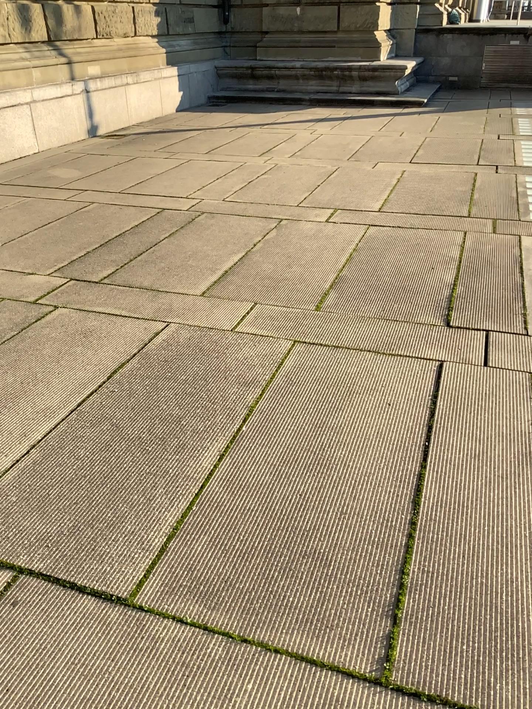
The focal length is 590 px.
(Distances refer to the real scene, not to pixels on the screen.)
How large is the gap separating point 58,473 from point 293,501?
2.94 ft

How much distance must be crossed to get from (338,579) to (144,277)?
2.66 metres

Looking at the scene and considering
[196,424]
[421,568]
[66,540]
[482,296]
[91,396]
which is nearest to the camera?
[421,568]

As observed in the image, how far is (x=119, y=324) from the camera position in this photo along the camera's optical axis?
3312 millimetres

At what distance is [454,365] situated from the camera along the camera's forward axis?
2.82 m

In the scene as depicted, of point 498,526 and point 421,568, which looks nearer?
point 421,568

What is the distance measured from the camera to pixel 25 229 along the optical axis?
495 cm

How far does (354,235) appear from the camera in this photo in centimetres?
454

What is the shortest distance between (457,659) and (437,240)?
11.0 feet

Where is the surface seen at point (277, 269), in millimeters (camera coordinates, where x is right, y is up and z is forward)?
(83, 532, 3990)

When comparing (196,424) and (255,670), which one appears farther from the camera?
(196,424)

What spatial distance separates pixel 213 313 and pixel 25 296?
4.15ft

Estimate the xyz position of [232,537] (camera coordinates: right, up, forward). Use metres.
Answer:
(-0.10, -0.62, 1.91)

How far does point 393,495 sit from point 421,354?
1.05 metres

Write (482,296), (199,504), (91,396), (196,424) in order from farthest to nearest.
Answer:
(482,296) → (91,396) → (196,424) → (199,504)

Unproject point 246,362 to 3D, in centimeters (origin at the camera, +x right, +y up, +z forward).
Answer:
(-9, -8, 290)

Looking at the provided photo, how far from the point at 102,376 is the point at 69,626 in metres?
1.38

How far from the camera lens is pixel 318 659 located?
1.39m

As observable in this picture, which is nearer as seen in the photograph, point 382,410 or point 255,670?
point 255,670

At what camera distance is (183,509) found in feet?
1.53

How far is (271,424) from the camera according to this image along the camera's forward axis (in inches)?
96.3

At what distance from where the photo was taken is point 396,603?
167 cm

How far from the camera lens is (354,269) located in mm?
3959
